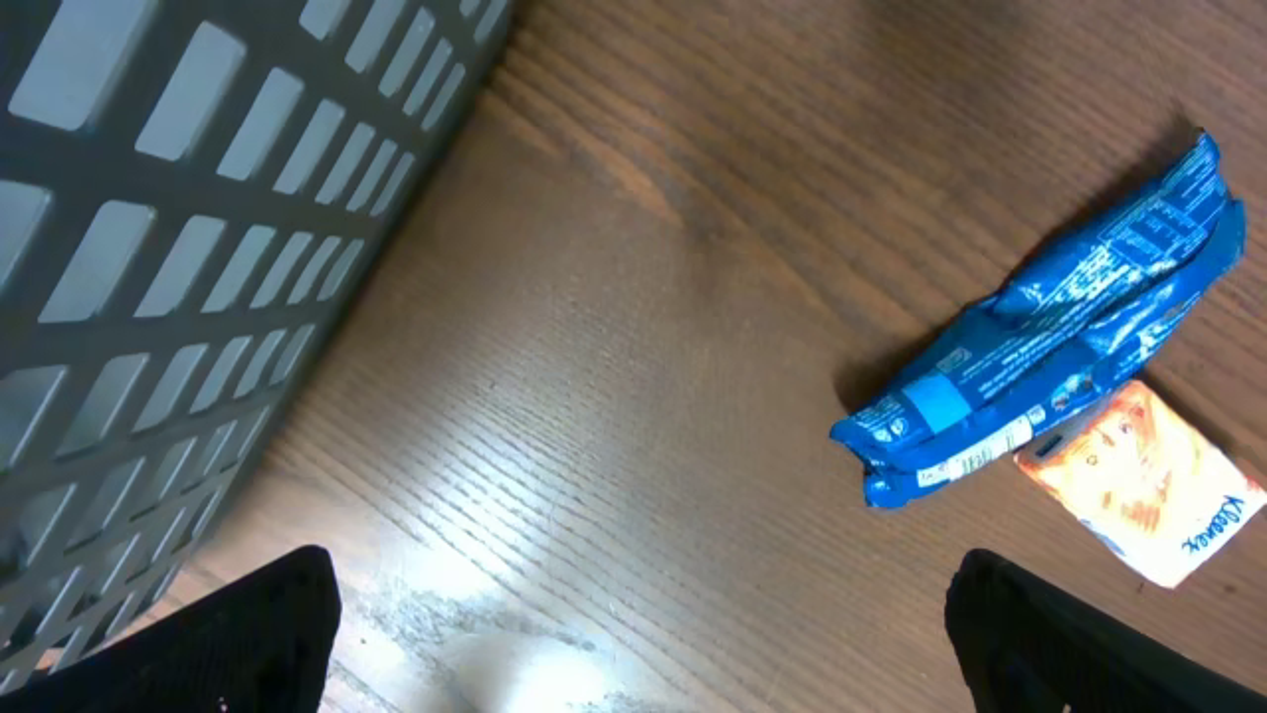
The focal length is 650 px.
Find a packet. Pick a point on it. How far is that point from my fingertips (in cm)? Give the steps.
Where the fingertips would meet: pixel (631, 585), depth ≈ 9.5 cm
Packet: pixel (1151, 486), depth ≈ 24.8 cm
Forward = object depth − fingertip depth = 24.8 − 9.5 = 15.3 cm
Right of the fingertips ≈ 20.1 cm
Down from the fingertips ≈ 1.6 cm
Total distance = √(forward² + right² + down²) = √(15.3² + 20.1² + 1.6²) = 25.3 cm
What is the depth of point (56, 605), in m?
0.180
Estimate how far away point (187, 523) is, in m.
0.240
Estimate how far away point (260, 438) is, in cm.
26.5
